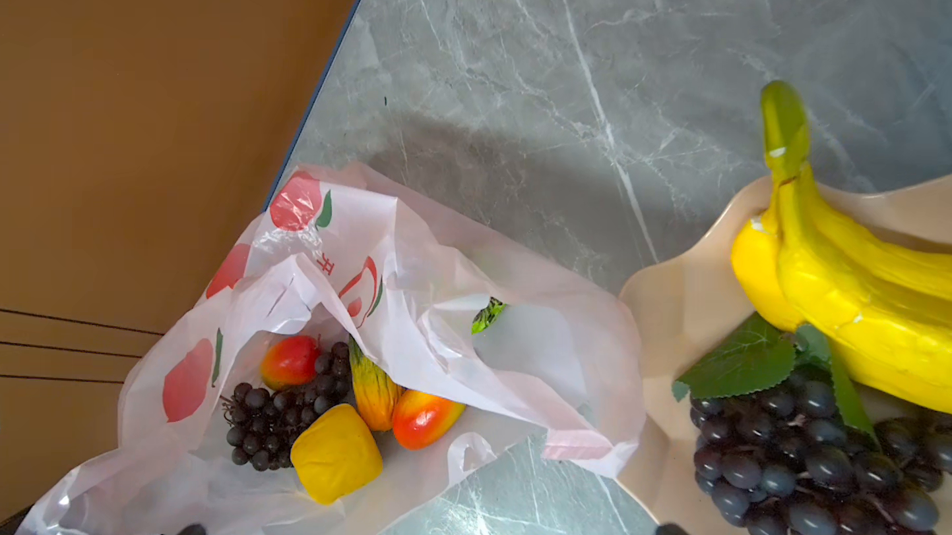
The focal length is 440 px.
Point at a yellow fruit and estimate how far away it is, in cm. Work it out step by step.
Position in the image: (335, 453)
Edges: (298, 474), (371, 434)
Span in pixels = √((371 - 298)² + (474 - 434)²) = 83 px
Physical span ≈ 6.8 cm
Depth = focal length × physical span / span in pixels = 440 × 6.8 / 83 = 36.0 cm
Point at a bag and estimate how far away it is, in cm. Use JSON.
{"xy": [419, 264], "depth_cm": 26.4}
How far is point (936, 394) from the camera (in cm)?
22.2
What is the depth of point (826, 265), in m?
0.227
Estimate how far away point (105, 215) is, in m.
0.517
